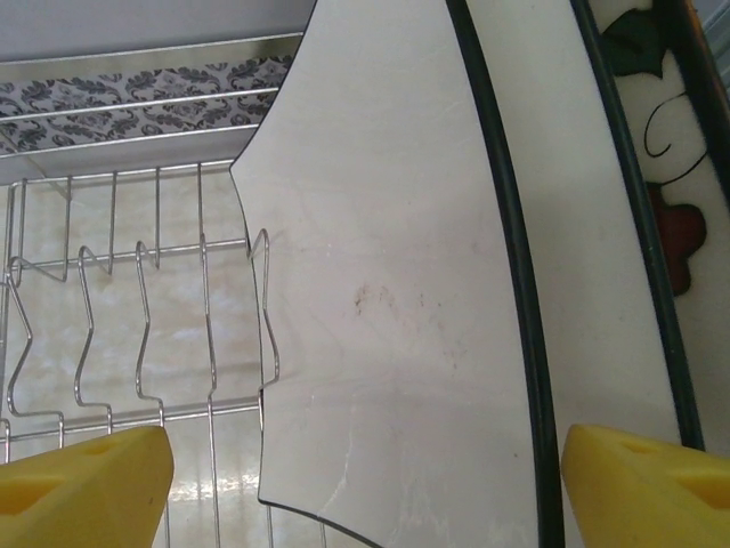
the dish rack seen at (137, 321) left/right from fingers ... left by 6.3in
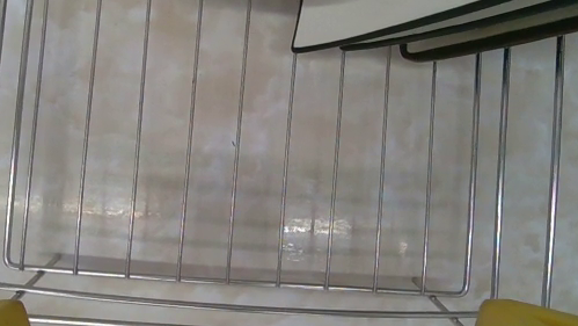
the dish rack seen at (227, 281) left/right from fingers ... left by 0.6in
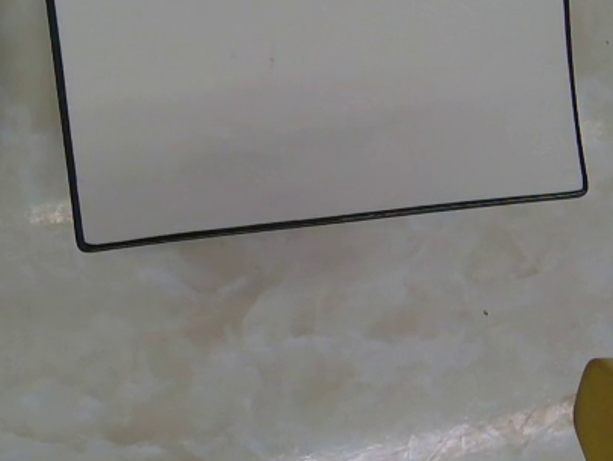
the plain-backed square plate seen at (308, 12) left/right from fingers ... right by 0.5in
